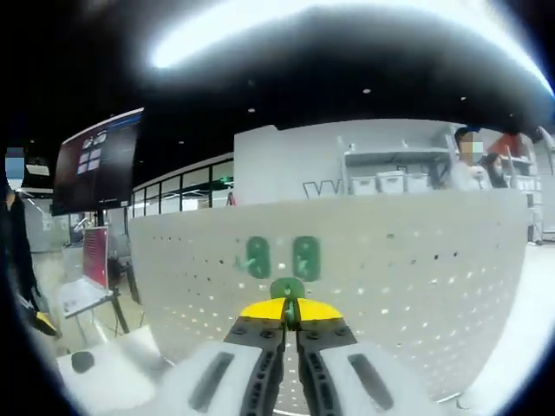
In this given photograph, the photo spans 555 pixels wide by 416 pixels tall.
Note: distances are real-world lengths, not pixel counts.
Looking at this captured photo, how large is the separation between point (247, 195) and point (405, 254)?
111.93 inches

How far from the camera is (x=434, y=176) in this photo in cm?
206.7

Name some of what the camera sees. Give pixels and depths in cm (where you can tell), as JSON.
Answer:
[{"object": "dark wall screen", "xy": [95, 160]}, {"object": "white pegboard mounting plate", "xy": [390, 286], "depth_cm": 14.4}]

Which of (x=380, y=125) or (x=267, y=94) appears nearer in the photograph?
(x=267, y=94)

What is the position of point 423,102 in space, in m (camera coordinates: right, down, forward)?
(1.988, -1.626, 1.776)

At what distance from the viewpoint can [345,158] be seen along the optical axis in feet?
6.781

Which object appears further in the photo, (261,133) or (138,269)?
(261,133)

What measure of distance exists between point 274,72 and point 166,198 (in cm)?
456.4

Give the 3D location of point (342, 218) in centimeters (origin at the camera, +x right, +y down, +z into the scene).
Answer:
(4.8, 0.5, 16.0)

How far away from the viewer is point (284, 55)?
138.0cm

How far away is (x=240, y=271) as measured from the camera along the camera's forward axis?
0.191 meters

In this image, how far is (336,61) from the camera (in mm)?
1410

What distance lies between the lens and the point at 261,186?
282.9 centimetres

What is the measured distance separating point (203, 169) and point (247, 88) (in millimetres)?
2722

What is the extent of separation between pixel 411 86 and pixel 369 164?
132.1 centimetres

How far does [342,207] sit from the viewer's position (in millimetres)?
160

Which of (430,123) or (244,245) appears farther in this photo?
(430,123)

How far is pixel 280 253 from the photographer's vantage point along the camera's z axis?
0.177 meters
